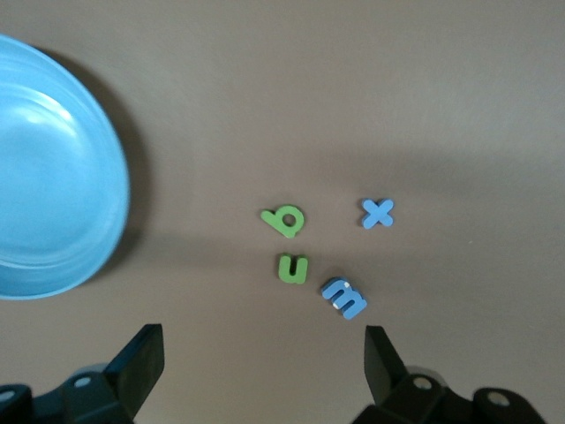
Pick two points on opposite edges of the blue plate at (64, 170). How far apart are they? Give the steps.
True size ~ 16.7 cm
Opposite edges: (64, 69), (64, 291)
Size in pixels = 291 - 69 = 222 px
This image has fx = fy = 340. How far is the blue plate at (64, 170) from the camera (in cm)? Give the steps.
Depth = focal length * true size / size in pixels = 340 * 16.7 / 222 = 25.6 cm
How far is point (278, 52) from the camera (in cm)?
25.3
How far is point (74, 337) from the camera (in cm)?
31.2
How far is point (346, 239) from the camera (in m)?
0.289
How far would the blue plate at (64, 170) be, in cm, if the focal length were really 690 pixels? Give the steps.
Depth = focal length * true size / size in pixels = 690 * 16.7 / 222 = 51.9 cm
